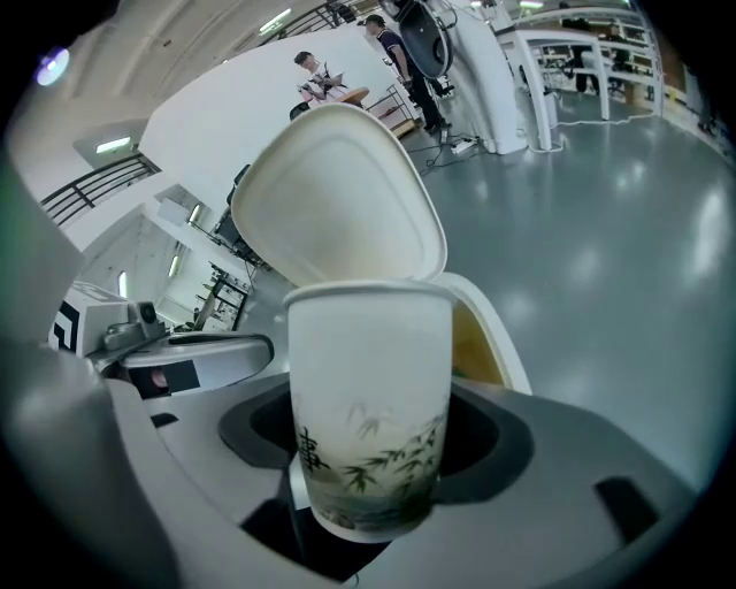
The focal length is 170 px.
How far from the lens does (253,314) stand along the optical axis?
139.9 centimetres

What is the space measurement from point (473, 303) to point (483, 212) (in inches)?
22.22

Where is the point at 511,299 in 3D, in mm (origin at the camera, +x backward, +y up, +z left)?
(-388, -15, -365)

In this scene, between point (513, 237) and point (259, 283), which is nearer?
point (513, 237)

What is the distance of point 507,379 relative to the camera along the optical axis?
0.438ft

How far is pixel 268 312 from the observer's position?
1.21 m

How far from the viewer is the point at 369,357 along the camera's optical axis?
49 mm

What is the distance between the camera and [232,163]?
54.02 inches

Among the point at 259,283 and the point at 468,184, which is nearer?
the point at 468,184

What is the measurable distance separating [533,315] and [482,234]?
0.32 meters

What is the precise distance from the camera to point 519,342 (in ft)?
1.10

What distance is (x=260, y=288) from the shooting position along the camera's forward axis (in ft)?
5.17

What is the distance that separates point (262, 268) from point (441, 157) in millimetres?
2031

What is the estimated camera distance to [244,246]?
60.89 inches

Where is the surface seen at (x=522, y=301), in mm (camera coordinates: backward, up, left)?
(-367, -20, -386)

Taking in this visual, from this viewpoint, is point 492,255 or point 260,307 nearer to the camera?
point 492,255

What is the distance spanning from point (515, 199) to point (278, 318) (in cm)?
138.7
